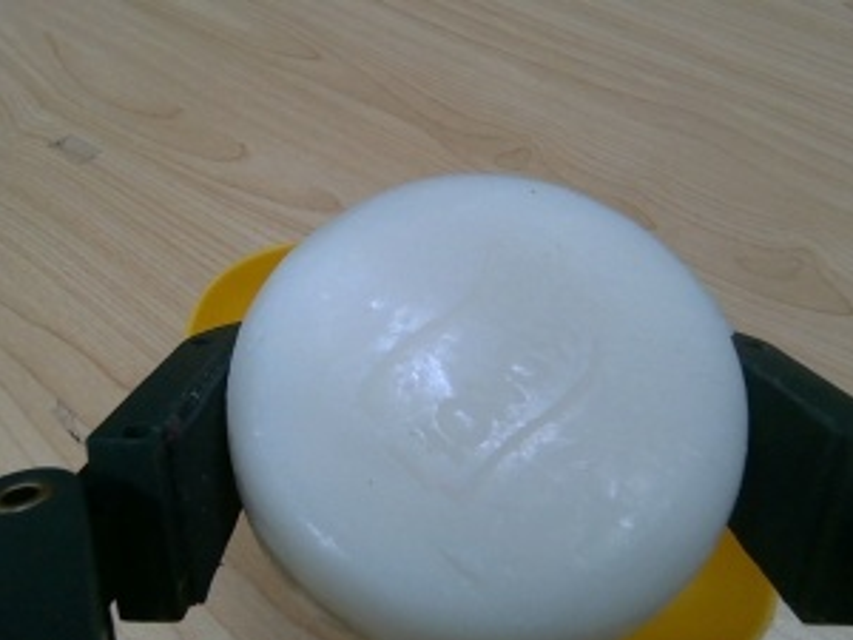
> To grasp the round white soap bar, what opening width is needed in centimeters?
6.3 cm
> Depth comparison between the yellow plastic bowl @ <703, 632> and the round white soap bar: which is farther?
The yellow plastic bowl
